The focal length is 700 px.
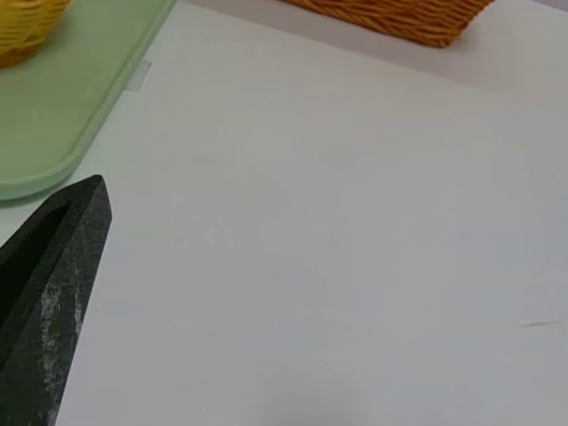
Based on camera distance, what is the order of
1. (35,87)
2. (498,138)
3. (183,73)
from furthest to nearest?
1. (498,138)
2. (183,73)
3. (35,87)

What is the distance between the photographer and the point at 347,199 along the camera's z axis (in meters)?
0.319

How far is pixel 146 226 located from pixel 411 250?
0.371 ft

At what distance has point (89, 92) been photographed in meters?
0.329

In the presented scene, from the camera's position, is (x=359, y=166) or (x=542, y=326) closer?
(x=542, y=326)

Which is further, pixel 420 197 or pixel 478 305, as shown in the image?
pixel 420 197

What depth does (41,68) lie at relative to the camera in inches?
13.11

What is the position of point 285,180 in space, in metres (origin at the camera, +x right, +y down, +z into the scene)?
(0.001, -0.014, 0.317)

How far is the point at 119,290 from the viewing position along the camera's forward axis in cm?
24.7

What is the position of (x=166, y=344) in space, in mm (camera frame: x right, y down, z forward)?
(-39, 44, 234)

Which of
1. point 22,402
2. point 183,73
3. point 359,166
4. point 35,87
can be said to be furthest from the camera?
point 183,73

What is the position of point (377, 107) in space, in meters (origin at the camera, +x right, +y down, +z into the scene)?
(0.053, -0.059, 0.391)

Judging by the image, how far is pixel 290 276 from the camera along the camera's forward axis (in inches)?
10.71

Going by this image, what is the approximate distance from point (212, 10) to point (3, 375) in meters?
0.381

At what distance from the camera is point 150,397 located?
0.710ft

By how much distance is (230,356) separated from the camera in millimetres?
236

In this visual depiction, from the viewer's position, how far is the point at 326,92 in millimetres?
390

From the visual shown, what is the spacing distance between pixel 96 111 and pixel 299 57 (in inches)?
5.53

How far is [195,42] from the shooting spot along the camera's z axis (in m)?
0.395

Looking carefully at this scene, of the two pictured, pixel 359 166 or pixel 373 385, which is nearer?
pixel 373 385

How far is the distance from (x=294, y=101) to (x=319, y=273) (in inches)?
5.01

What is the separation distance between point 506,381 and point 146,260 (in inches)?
5.59

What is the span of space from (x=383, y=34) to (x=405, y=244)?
0.213m
